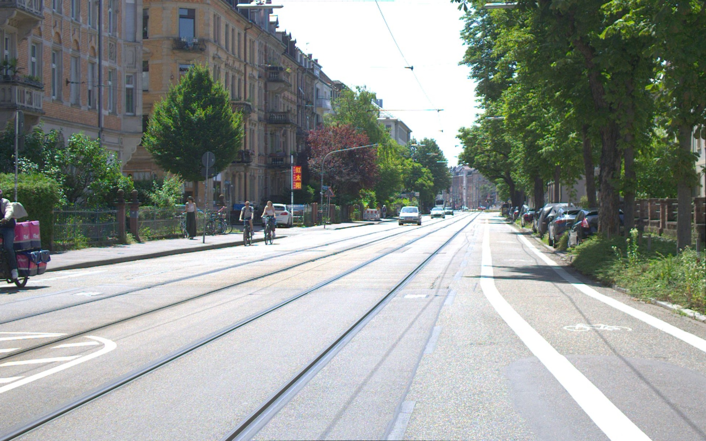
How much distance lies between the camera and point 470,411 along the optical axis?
8993 millimetres

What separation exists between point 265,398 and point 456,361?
2.74 metres

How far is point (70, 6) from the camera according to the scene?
55.8m

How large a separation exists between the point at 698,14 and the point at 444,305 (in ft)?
22.6

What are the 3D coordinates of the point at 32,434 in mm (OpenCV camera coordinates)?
(-2063, 1405, 8162)

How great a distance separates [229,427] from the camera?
27.9ft

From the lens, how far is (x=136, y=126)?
64786 mm

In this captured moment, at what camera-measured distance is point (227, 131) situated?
225ft

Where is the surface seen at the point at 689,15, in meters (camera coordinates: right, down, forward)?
(5.54, -3.26, 20.59)

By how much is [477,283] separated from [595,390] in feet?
41.9

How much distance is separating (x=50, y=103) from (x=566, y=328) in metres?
38.6

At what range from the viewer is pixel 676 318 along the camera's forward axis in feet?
52.7

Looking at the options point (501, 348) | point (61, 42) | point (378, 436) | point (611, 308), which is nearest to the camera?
point (378, 436)

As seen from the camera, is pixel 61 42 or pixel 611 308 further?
pixel 61 42

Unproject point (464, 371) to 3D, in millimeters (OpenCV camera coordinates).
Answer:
(1010, 1364, 11141)

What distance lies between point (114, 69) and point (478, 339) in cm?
5002

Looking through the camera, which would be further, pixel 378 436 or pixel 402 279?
pixel 402 279

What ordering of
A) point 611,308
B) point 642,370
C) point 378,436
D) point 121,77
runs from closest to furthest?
point 378,436 → point 642,370 → point 611,308 → point 121,77

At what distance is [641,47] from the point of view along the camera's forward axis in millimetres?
26972

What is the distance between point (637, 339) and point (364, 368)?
3856 mm

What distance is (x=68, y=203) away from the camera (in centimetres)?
3800

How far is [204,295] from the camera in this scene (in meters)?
20.1

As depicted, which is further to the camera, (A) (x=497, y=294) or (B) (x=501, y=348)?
(A) (x=497, y=294)
